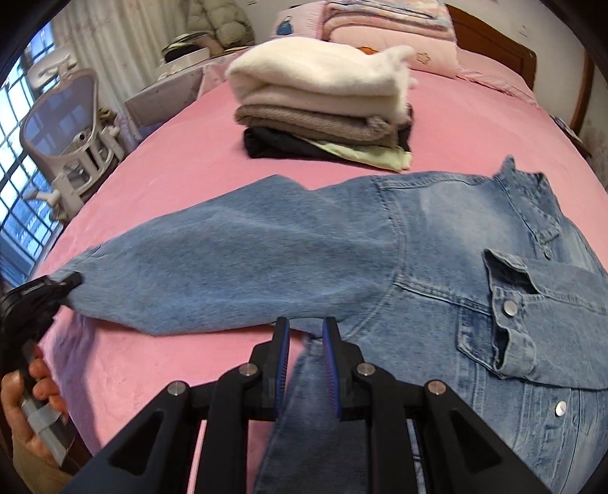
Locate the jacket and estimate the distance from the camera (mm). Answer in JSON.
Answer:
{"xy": [439, 243], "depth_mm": 202}

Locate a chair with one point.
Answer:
(66,125)

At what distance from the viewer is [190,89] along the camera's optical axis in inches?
30.93

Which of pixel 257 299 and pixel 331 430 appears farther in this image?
pixel 257 299

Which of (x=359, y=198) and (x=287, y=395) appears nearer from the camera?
(x=287, y=395)

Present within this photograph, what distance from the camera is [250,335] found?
0.584 feet

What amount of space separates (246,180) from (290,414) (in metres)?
0.290

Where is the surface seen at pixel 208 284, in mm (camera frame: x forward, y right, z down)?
(200, -87, 33)

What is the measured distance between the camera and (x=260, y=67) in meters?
0.251

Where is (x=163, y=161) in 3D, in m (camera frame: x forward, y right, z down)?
(0.423, -0.301, -0.189)

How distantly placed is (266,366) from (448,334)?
0.476 ft

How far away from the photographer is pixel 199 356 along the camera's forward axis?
171 mm

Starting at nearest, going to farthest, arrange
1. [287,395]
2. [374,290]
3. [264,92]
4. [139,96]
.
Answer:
[287,395]
[374,290]
[264,92]
[139,96]

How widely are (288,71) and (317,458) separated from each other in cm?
39.9

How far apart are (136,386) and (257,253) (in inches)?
7.18

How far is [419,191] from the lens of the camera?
25.5 cm

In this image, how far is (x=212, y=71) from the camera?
75.4 cm

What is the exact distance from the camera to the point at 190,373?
0.532ft

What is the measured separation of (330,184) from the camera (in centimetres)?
29.0
